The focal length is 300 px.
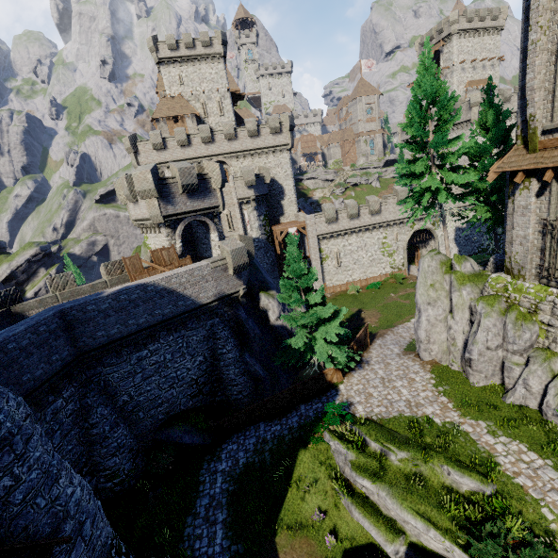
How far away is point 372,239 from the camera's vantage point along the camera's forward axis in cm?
4053

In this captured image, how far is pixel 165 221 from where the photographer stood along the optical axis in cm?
2201

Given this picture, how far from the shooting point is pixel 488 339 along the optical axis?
15.7 m

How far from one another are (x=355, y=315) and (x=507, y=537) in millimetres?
24473

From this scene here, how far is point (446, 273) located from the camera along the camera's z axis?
64.7 ft

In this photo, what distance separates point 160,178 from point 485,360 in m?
23.1

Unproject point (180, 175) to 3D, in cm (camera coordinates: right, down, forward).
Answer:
(-705, -744, 2166)

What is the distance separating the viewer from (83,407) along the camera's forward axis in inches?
633

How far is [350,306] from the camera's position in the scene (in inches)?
1406

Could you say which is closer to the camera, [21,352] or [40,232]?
[21,352]

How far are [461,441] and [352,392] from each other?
6.44m

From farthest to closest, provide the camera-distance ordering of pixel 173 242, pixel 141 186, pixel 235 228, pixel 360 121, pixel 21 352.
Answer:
pixel 360 121, pixel 235 228, pixel 173 242, pixel 141 186, pixel 21 352

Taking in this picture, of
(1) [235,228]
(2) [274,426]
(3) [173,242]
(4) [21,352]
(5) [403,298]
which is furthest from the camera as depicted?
(1) [235,228]

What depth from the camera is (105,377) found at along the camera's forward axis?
17111 millimetres

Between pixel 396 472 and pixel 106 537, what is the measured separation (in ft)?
38.5

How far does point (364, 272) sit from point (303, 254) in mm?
8795

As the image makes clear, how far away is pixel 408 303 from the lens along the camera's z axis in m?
34.2

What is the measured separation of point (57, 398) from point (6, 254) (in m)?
71.7

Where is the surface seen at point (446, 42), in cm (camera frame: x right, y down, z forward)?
(3107, -4390, 5499)

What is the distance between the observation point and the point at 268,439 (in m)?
18.0

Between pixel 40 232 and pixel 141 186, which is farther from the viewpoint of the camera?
pixel 40 232

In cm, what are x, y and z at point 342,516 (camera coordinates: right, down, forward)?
(276, 1028, 1313)

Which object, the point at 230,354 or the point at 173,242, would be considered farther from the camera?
the point at 173,242
